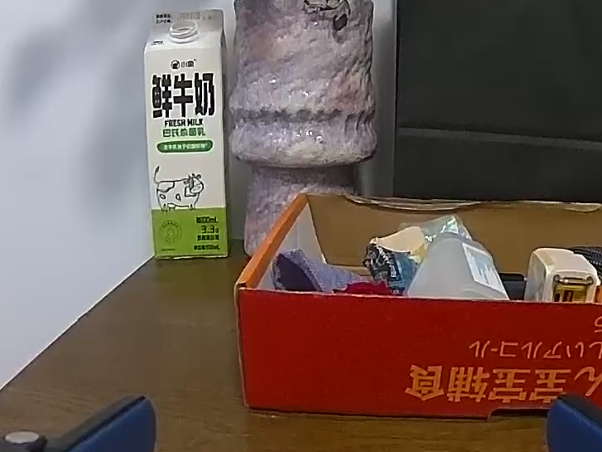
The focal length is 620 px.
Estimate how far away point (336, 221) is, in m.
0.53
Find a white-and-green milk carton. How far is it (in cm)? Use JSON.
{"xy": [187, 136], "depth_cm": 54.9}
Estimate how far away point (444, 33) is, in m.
0.50
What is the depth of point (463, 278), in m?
0.34
